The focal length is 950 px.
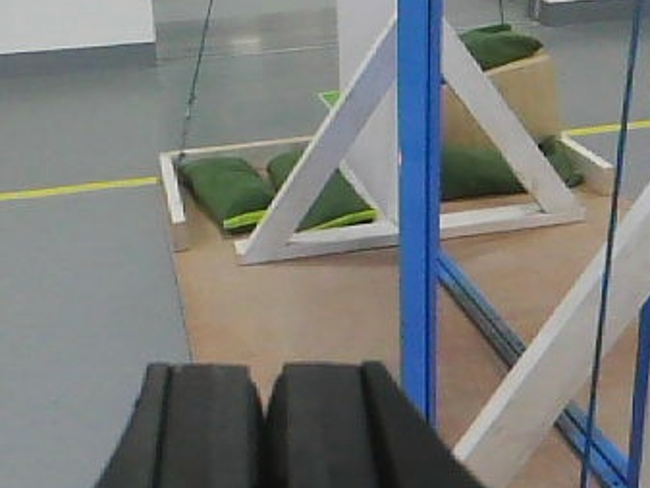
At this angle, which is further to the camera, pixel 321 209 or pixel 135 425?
pixel 321 209

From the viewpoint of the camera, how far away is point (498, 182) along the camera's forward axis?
102.32 inches

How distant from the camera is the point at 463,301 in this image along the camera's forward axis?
207.3cm

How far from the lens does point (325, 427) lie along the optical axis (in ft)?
0.344

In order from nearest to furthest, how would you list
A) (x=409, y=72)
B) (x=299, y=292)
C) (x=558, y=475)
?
1. (x=409, y=72)
2. (x=558, y=475)
3. (x=299, y=292)

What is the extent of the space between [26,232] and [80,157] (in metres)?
0.602

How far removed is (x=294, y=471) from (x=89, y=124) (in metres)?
3.469

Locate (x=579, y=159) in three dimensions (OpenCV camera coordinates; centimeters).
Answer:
(70.4, -23.9, 270.9)

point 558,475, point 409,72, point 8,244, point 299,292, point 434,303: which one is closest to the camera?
point 409,72

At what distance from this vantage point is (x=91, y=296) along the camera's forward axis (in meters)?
2.214

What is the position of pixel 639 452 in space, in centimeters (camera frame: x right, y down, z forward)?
(43.8, 29.0, 140.5)

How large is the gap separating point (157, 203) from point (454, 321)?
105.3 cm

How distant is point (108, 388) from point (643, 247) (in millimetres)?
1077

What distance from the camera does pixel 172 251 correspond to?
241.6cm

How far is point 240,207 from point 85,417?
0.833m

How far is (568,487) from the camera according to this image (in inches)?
60.51

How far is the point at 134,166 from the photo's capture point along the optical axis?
3007 millimetres

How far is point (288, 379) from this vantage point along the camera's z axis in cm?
11.2

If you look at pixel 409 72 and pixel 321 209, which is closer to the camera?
pixel 409 72

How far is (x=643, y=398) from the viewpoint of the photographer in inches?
53.78

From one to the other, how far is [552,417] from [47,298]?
52.17 inches

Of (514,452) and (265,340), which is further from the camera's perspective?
(265,340)

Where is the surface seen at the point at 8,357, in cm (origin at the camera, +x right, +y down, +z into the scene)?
(-65.8, 23.7, 197.4)
